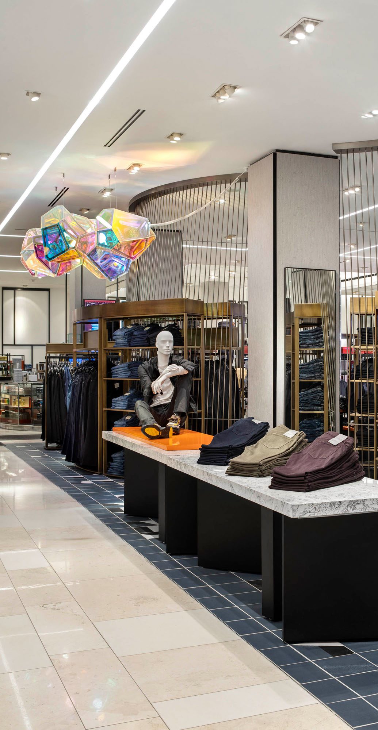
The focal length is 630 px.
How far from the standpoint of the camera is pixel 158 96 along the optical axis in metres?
5.71

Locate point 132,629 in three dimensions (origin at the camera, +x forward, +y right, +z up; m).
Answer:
(3.30, -0.29, -1.38)

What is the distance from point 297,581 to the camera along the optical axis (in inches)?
119

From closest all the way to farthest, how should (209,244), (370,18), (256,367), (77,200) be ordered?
(370,18), (256,367), (77,200), (209,244)

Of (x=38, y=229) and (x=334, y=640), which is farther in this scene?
(x=38, y=229)

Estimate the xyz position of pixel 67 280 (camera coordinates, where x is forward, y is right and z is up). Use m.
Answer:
(18.25, -3.50, 2.43)

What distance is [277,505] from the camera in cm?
296

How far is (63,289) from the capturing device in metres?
22.0

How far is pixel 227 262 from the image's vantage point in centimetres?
1566

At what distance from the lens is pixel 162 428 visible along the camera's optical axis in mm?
5156

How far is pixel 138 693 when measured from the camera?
2611 mm

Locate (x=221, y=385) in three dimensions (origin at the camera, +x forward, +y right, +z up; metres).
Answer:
(7.77, 0.40, -0.26)

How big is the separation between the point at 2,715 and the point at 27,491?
463 cm

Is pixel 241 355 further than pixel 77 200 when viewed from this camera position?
No

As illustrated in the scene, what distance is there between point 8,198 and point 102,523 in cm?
566

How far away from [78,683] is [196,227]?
867 centimetres

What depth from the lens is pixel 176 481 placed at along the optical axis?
457 centimetres

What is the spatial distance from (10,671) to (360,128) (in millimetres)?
5772

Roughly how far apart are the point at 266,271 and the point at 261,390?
4.42 ft

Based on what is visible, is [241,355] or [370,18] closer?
[370,18]

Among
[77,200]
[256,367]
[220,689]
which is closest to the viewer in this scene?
[220,689]

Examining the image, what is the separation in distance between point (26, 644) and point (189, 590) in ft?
3.67

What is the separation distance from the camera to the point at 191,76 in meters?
5.28
